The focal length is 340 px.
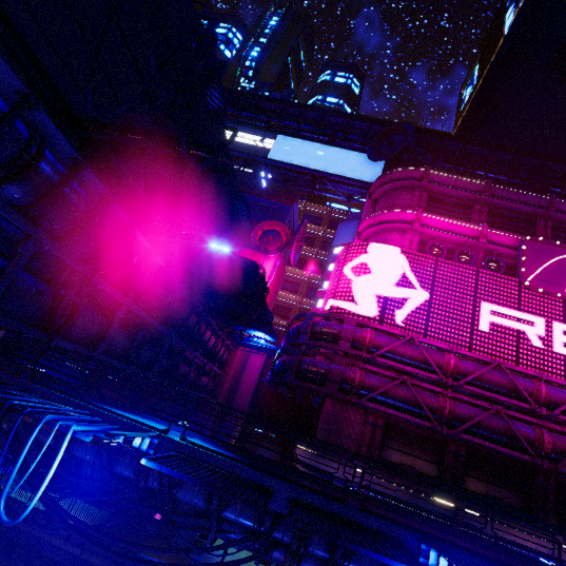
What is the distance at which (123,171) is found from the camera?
388 inches

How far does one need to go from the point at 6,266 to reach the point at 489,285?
84.1 ft

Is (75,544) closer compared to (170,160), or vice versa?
(170,160)

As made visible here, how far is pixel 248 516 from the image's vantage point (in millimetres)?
10006

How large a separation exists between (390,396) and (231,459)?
1201cm

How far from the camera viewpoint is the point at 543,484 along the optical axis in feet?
65.0

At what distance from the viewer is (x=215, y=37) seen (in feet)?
17.5

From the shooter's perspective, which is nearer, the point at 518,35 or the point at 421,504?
the point at 421,504

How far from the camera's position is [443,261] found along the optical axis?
23818 mm

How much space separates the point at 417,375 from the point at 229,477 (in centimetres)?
1458

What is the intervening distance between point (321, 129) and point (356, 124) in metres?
4.39

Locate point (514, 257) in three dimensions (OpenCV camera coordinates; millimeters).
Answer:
(18061, -2035, 25592)

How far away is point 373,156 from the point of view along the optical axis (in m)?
32.8

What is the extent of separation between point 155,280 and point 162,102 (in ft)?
30.4

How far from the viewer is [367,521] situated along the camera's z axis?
8.91 meters

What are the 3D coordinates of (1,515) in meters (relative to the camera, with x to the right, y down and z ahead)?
(-5.75, 4.74, 7.37)

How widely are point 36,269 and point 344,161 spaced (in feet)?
109

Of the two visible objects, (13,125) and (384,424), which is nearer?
(13,125)

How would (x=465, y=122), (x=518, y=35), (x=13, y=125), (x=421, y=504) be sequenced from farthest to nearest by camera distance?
(x=465, y=122), (x=518, y=35), (x=421, y=504), (x=13, y=125)

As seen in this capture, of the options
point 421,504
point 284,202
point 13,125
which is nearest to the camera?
point 13,125

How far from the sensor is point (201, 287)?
1674 centimetres

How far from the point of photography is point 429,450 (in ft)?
69.0

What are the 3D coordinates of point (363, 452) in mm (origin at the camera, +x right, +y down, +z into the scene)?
(4851, 10110, 20693)
